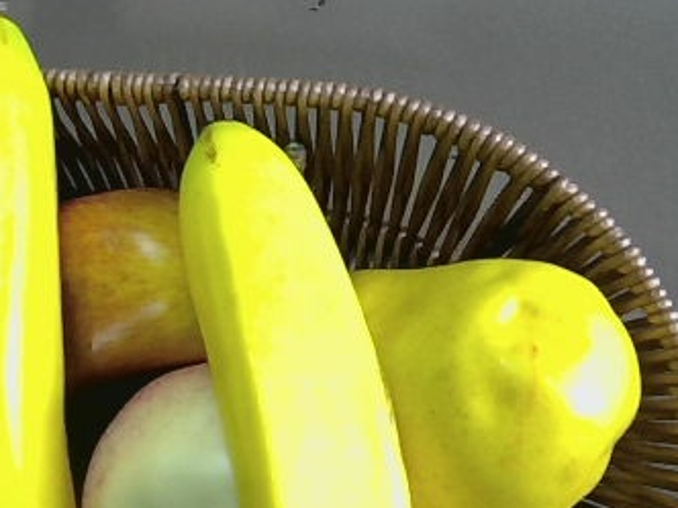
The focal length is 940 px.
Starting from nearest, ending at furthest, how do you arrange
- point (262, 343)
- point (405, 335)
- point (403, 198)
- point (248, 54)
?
point (262, 343)
point (405, 335)
point (403, 198)
point (248, 54)

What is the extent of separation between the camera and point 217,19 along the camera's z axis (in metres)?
0.310

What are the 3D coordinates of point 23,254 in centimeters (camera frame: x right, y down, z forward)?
(-7.7, 0.0, 22.5)

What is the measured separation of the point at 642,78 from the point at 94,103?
6.30 inches

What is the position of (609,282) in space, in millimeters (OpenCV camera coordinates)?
(70, 8, 250)

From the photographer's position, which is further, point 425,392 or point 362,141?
point 362,141

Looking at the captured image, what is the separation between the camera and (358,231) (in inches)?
11.58

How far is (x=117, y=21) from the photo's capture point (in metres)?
0.316

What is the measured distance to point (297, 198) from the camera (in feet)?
0.744

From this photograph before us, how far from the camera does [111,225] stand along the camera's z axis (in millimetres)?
258

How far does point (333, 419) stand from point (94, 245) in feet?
0.300

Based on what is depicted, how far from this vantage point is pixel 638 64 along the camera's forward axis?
11.33 inches

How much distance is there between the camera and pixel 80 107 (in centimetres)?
27.7

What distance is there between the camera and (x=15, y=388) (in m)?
0.219

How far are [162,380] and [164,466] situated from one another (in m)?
0.032

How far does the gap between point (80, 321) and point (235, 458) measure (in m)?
0.071

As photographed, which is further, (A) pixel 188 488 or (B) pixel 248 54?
(B) pixel 248 54

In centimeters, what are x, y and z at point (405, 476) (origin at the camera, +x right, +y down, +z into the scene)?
(1.5, 5.0, 21.2)

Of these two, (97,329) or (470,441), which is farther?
(97,329)

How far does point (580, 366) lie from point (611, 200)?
86 millimetres

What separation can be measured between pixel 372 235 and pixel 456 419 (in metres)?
0.091

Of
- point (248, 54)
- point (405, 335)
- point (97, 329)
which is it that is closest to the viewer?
point (405, 335)

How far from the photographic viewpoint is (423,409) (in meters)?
0.219
